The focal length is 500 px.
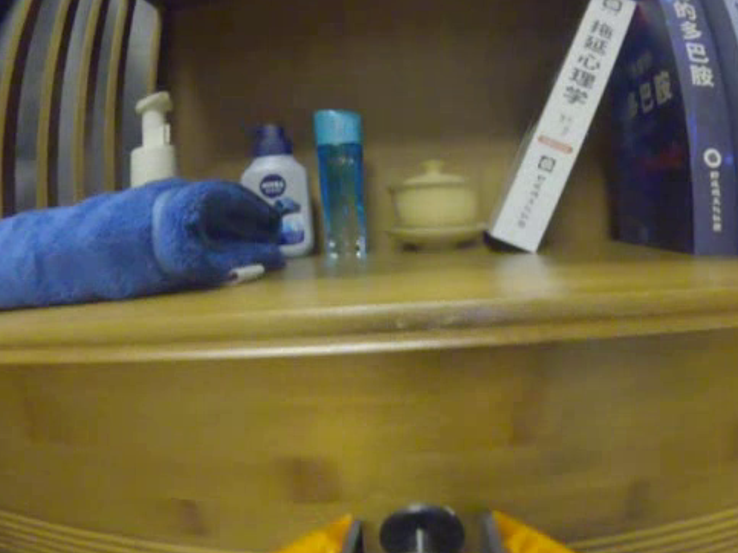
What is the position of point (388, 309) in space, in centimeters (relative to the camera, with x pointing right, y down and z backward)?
(0.6, 1.1, -15.3)

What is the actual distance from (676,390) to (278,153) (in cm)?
38.7

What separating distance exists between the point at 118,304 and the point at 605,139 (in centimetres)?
45.7

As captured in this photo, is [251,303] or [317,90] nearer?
[251,303]

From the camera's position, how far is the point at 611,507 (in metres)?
0.14

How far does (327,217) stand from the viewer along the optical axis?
43.1 cm

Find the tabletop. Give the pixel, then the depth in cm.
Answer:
[599, 287], 16.0 cm

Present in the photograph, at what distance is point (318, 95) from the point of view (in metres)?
0.49

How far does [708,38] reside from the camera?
0.801 ft

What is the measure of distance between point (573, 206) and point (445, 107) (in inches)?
6.85

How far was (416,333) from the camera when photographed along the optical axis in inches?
5.76

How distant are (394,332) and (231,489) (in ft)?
0.26

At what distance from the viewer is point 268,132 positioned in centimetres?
43.4

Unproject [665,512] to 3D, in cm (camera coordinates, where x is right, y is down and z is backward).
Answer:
(10.4, 9.4, -13.6)

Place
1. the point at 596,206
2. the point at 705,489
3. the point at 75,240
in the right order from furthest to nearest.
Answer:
1. the point at 596,206
2. the point at 75,240
3. the point at 705,489

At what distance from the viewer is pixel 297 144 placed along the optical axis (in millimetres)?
496

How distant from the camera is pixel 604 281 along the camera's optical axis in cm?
17.8

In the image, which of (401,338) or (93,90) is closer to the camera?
(401,338)
